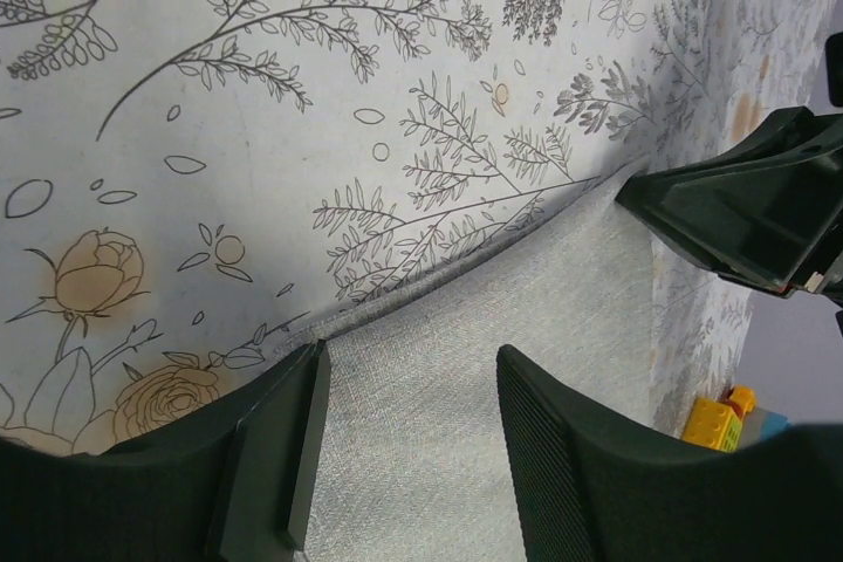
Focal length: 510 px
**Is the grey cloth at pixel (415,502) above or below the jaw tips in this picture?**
Below.

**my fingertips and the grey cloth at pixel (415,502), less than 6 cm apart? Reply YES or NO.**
NO.

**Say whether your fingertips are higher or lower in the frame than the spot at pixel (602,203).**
Lower.

